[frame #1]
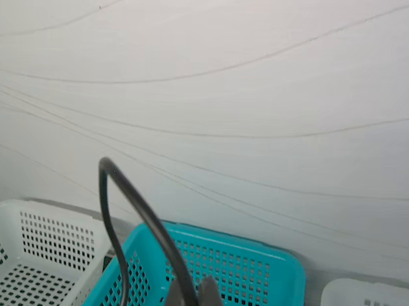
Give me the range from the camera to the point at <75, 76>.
46.8 cm.
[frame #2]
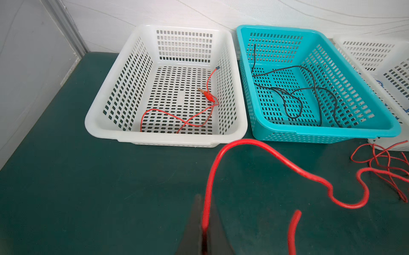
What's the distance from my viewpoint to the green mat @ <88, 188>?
27.1 cm.
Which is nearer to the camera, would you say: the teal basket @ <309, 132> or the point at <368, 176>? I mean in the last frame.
The teal basket @ <309, 132>.
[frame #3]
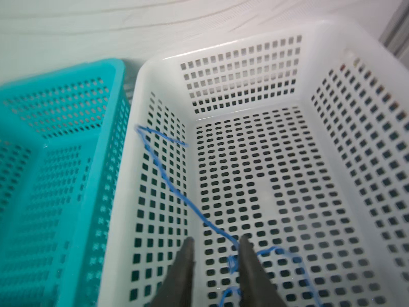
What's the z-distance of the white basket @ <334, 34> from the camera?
19.4 cm.
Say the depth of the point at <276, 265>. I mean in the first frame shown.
48.9 cm.
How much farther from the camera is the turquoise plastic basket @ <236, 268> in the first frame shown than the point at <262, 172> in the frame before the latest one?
21.2 cm.
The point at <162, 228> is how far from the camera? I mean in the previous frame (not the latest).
24.4 cm.
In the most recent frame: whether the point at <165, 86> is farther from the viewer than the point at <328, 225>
Yes.
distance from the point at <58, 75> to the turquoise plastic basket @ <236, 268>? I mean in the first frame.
37.7 cm.
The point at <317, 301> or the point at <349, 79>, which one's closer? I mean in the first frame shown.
The point at <349, 79>.
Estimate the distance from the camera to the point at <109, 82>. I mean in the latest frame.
25.9 cm.
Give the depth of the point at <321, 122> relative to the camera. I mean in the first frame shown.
38.6 cm.
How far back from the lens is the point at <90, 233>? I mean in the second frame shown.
23.6 cm.
